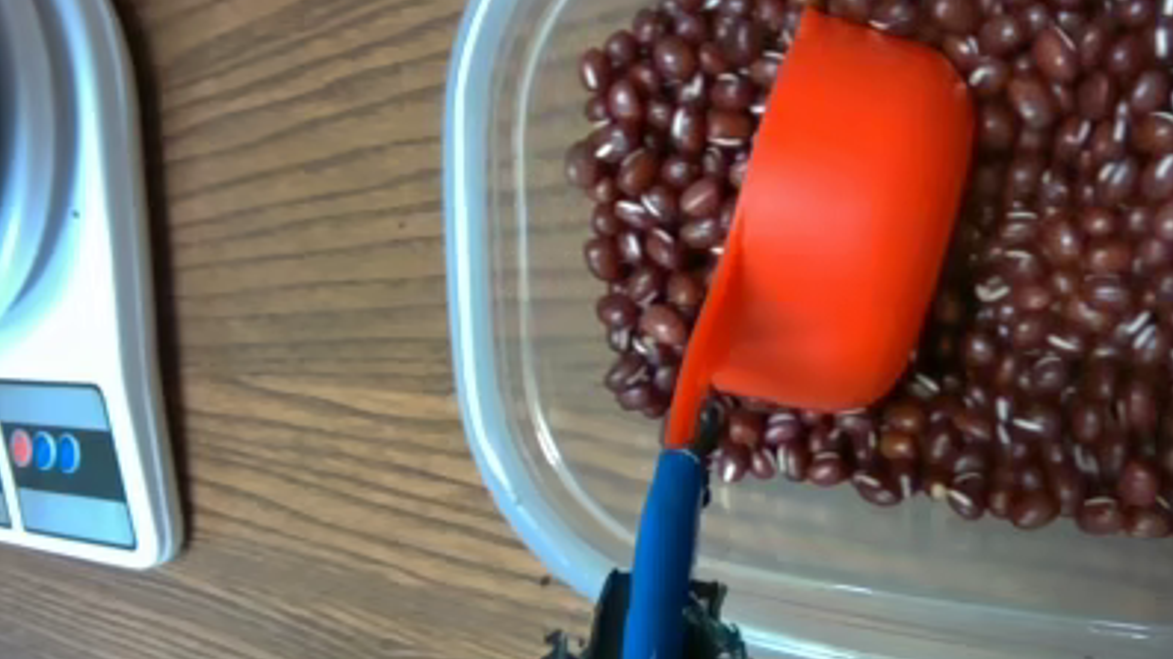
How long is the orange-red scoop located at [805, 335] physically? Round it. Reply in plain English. Judging from the image, the orange-red scoop located at [805, 335] is about 6 cm long.
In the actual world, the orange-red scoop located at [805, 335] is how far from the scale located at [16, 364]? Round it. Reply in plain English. A string stretched from the orange-red scoop located at [805, 335] to the scale located at [16, 364] would measure 29 cm.
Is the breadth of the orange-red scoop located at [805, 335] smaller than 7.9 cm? Yes
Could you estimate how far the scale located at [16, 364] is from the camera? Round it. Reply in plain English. The scale located at [16, 364] is at a depth of 31 cm.
